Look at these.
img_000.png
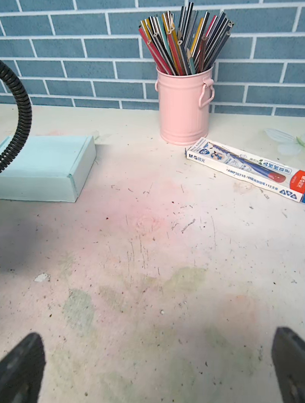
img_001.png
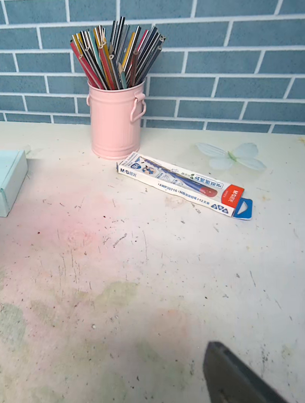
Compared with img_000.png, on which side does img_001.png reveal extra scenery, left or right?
right
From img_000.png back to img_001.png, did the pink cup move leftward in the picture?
yes
